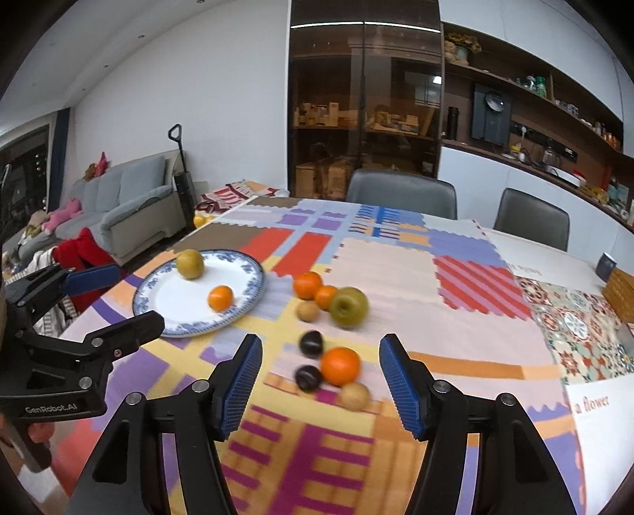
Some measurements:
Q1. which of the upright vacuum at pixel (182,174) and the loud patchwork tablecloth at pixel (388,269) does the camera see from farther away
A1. the upright vacuum

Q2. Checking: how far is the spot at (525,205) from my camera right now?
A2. approximately 67.8 cm

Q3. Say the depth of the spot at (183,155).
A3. approximately 176.7 cm

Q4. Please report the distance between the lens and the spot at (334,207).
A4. approximately 69.3 cm

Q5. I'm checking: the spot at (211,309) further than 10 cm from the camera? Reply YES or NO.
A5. YES

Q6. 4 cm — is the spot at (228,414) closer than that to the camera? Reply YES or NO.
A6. NO

